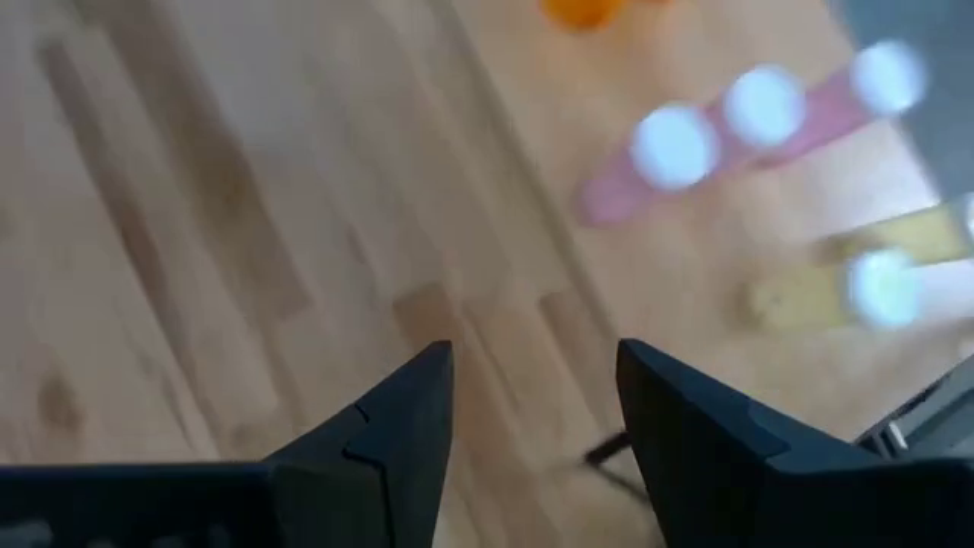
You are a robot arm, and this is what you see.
The pink bottle near (691, 143) is the target. How far do I shift sideways and vertically to align?
51 mm right; 40 mm up.

Determine the axial distance between the fingertips and the pink bottle near (691, 143).
66 mm.

